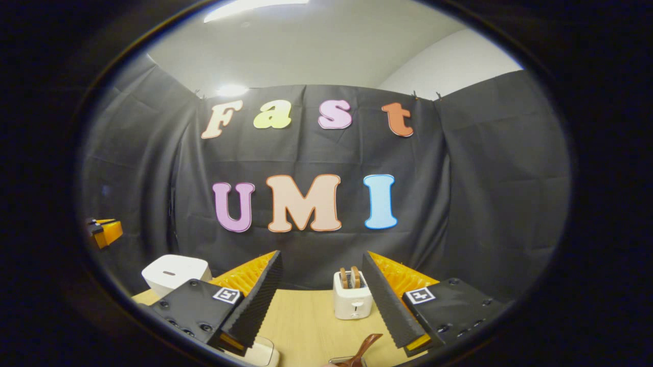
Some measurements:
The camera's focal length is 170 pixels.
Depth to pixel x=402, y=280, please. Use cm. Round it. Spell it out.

Nine centimetres

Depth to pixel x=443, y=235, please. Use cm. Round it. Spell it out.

Seventy-three centimetres

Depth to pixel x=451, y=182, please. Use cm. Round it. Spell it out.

Seventy-seven centimetres

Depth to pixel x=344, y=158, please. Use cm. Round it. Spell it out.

Eighty-four centimetres

